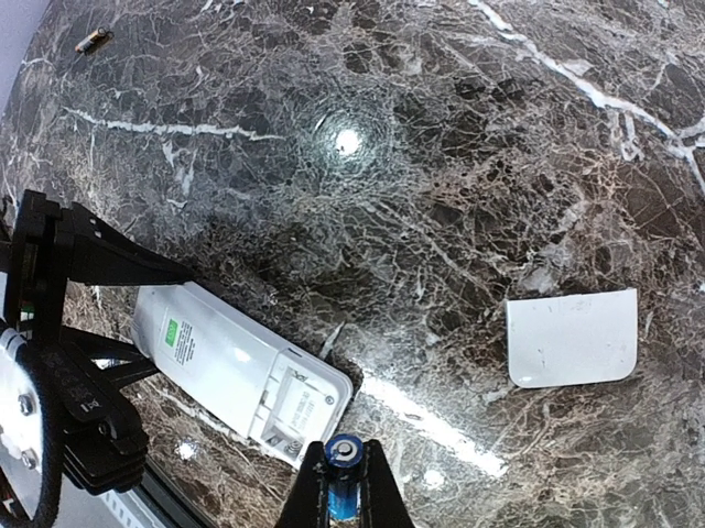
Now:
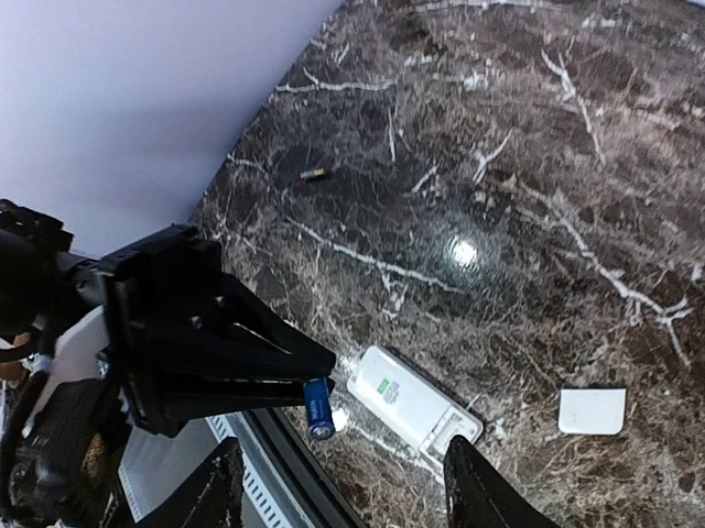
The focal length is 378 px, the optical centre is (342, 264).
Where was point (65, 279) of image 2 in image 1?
moved
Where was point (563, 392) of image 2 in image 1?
[510, 305]
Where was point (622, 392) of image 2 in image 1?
[632, 295]
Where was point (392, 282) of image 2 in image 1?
[176, 150]
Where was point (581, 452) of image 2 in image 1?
[556, 415]
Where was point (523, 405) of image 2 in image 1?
[431, 338]
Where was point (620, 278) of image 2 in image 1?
[586, 76]
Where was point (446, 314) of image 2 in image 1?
[259, 182]
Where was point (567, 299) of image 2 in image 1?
[489, 118]
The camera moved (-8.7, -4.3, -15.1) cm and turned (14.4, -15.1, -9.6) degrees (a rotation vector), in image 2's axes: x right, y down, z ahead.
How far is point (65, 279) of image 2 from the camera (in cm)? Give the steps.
In image 1: it moved, so can't triangulate
Depth by eye ≈ 17.4 cm
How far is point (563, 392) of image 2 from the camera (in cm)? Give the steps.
In image 1: (510, 305)
Lens distortion: too large to triangulate
Depth by eye ≈ 25.4 cm
